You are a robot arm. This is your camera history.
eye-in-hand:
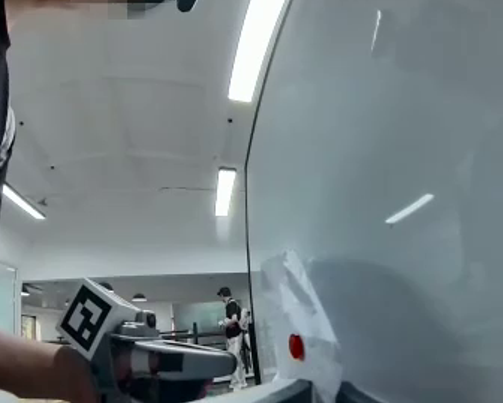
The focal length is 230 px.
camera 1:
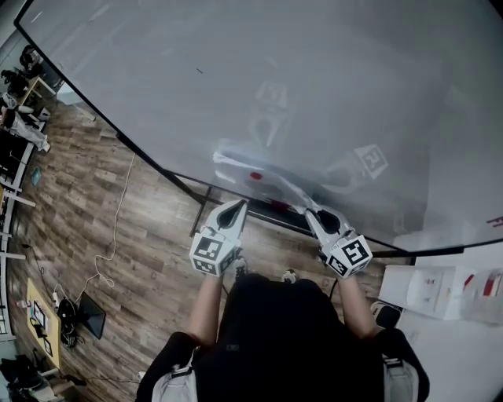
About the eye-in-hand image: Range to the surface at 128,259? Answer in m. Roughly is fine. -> about 4.6 m
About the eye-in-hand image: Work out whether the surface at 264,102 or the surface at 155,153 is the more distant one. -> the surface at 155,153
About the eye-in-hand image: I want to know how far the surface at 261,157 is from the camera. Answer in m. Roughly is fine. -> about 0.6 m
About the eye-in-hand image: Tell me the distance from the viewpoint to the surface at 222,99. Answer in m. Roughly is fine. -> about 3.2 m
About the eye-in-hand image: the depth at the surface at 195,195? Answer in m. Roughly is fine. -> about 5.1 m
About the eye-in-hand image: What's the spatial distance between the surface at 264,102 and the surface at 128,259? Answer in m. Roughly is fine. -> about 5.0 m
